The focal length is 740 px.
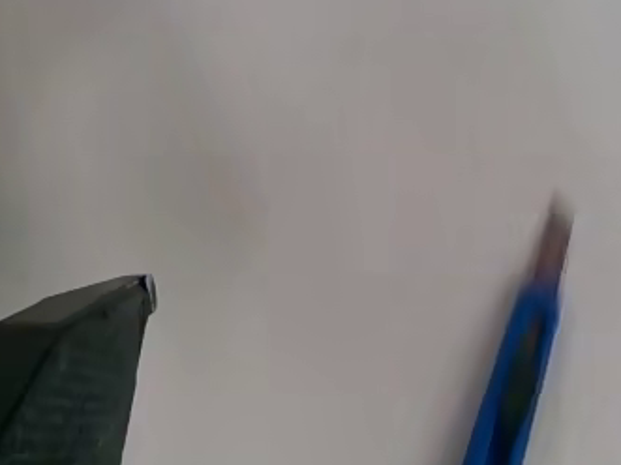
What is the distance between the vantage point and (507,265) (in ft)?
0.664

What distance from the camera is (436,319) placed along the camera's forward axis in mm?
192

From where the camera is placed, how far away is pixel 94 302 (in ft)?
0.287

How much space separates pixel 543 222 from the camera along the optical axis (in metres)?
0.213

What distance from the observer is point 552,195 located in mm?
219

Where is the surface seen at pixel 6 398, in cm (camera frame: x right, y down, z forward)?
(-2.7, 1.5, 6.8)

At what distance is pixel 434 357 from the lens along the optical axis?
0.185 m

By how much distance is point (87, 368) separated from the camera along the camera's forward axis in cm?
8.3

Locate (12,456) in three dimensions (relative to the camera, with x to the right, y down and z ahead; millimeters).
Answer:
(-25, 19, 66)

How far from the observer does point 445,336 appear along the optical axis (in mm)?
189

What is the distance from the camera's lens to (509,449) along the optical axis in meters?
0.163
